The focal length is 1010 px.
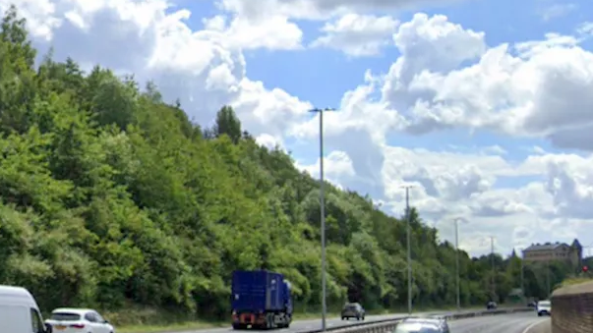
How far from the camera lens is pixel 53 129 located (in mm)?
72535

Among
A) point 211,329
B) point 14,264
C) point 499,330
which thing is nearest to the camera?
point 14,264

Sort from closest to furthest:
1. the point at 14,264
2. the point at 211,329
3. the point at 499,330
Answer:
the point at 14,264 → the point at 211,329 → the point at 499,330

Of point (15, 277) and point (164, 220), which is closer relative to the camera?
point (15, 277)

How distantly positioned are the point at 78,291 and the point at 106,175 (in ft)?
59.3

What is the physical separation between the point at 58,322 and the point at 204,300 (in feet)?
140

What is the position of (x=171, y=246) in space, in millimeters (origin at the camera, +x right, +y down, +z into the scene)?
(-8979, 5695, 72927)

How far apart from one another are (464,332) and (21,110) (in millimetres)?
37193

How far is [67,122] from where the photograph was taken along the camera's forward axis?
2865 inches

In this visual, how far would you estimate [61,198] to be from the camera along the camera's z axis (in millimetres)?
66528

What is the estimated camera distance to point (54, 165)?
7144 centimetres

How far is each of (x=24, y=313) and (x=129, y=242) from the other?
45879 millimetres

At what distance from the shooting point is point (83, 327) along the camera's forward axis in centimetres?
3702

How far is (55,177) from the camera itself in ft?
234

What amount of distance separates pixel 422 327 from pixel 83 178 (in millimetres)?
46304

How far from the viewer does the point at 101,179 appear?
7262 centimetres

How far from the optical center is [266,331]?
5850cm

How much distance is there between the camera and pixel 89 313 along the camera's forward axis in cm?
3847

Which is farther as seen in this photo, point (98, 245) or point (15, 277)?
point (98, 245)

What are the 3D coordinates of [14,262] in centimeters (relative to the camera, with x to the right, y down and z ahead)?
(-1468, 500, 5271)

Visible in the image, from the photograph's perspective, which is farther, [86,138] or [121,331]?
[86,138]

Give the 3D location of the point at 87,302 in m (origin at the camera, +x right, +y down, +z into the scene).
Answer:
(-12.26, 7.92, 59.53)

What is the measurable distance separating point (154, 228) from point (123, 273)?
934cm
